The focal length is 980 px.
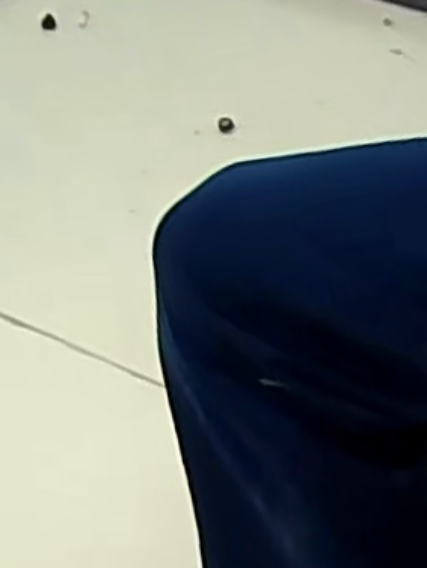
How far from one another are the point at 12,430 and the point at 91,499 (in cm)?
10.6

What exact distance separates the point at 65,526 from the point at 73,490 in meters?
0.035

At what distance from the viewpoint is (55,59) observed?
1.381 metres

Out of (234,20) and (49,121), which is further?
(234,20)

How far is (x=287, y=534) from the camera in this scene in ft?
1.723

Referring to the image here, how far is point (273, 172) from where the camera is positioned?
48.8 centimetres

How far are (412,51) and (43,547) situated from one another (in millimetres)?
884

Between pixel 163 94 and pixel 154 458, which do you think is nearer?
pixel 154 458

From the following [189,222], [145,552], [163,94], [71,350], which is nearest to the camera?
[189,222]

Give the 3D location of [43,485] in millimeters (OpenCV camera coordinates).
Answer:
(-163, 194, 933)

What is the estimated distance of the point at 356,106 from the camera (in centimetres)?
145.8

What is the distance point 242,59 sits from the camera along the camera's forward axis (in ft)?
4.903

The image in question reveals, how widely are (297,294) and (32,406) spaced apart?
57.4cm

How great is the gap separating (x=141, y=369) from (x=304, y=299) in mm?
543

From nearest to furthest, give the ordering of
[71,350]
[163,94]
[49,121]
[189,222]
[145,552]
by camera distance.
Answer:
[189,222] → [145,552] → [71,350] → [49,121] → [163,94]

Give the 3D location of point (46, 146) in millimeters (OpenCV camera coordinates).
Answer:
(-206, -168, 1198)

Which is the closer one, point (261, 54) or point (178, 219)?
point (178, 219)

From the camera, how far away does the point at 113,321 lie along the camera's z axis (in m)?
1.028

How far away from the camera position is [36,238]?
113.3 centimetres

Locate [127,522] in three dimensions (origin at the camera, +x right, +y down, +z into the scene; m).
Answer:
(-0.081, 0.225, 0.922)

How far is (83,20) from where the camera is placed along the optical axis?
1.404 meters

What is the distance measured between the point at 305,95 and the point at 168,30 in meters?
0.231

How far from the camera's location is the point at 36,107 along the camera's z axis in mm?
1234
